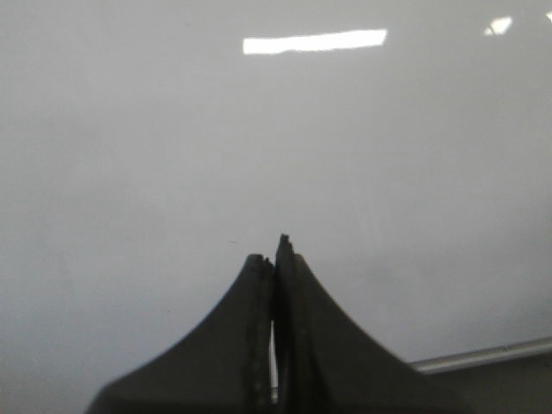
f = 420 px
[request] Locate the bare whiteboard and estimate the distance from the camera (m).
[reply] x=260, y=147, 0.351 m
[request] What is the distance between the camera and the spot at pixel x=158, y=64? Answer in m. Tell me briefly.
[reply] 0.326 m, roughly.
